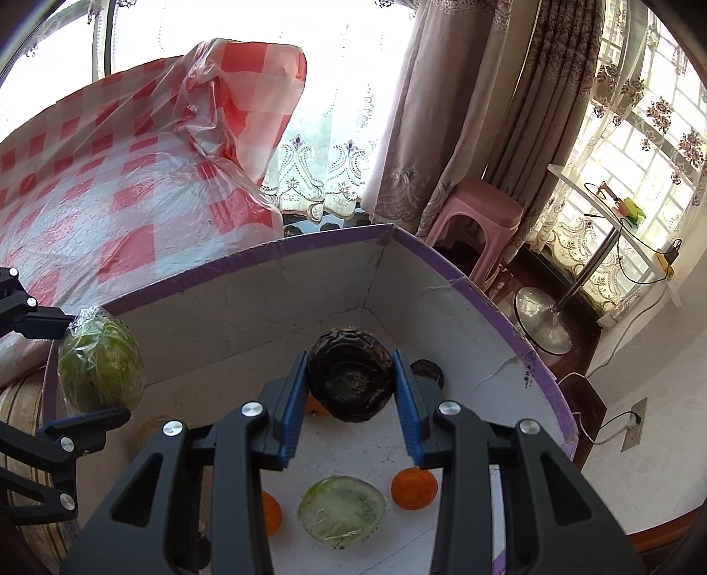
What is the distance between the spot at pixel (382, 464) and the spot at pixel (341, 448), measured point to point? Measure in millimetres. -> Looks like 39 millimetres.
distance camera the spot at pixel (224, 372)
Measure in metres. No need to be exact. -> Close to 0.23 metres.
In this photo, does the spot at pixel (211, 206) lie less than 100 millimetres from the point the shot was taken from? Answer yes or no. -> No
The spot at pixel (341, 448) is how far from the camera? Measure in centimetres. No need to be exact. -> Estimated at 21 centimetres.
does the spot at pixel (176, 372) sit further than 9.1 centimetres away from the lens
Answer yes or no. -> Yes
